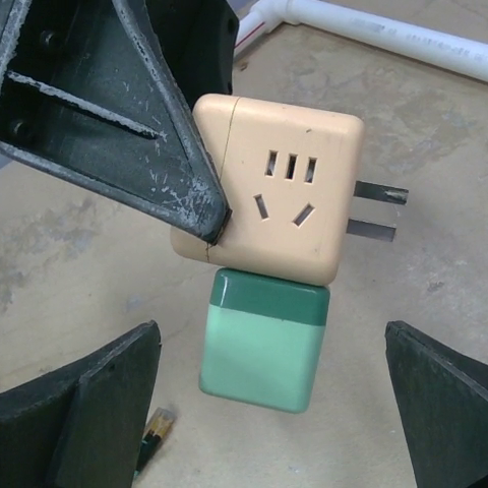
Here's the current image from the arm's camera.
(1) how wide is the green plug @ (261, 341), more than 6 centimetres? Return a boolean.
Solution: false
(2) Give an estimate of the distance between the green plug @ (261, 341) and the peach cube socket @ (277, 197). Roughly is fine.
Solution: about 5 centimetres
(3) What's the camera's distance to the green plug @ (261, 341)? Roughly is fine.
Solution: about 15 centimetres
